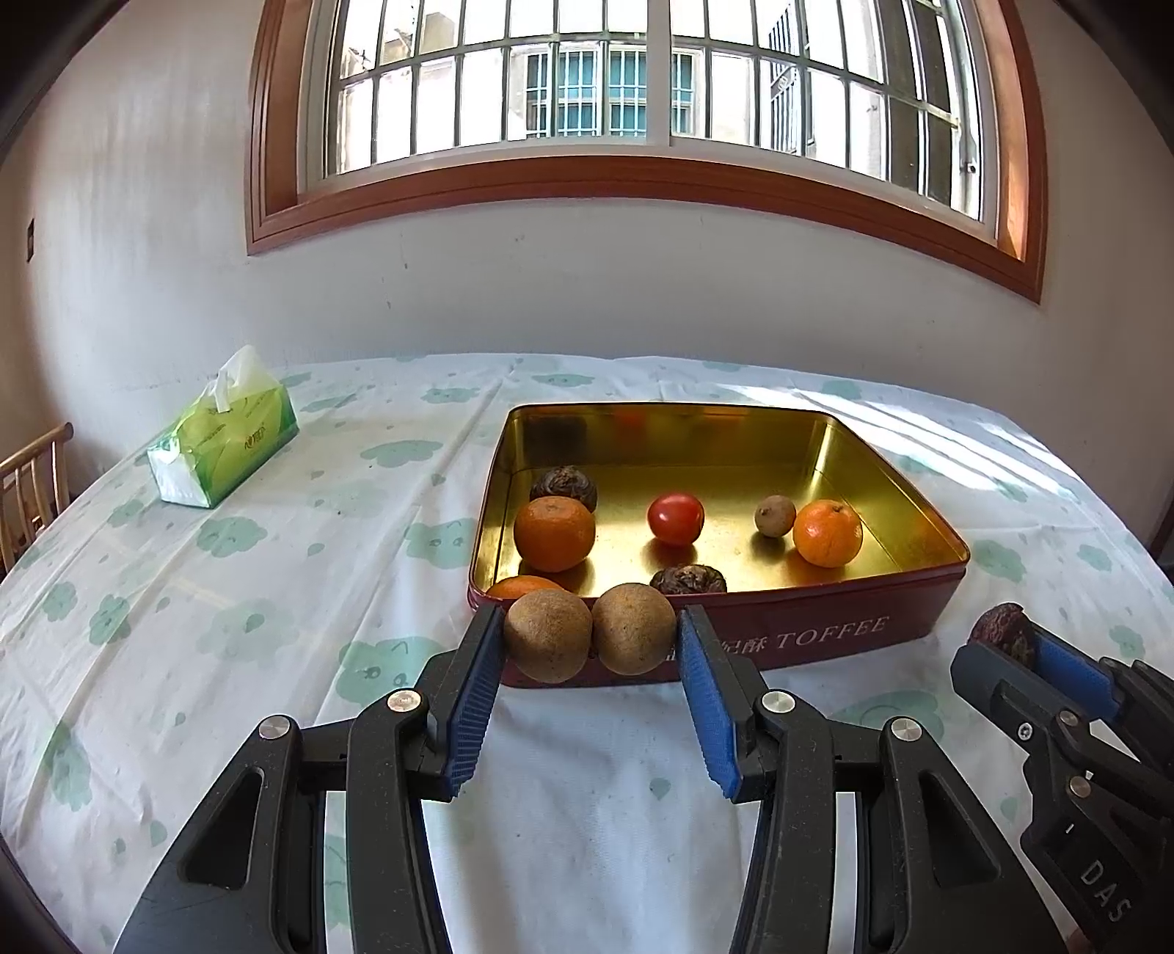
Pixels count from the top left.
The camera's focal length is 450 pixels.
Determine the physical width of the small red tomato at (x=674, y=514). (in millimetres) 31
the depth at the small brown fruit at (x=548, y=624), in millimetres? 109
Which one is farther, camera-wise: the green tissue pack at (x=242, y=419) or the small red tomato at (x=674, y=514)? green tissue pack
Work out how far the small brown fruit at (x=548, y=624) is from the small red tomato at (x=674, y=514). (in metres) 0.142
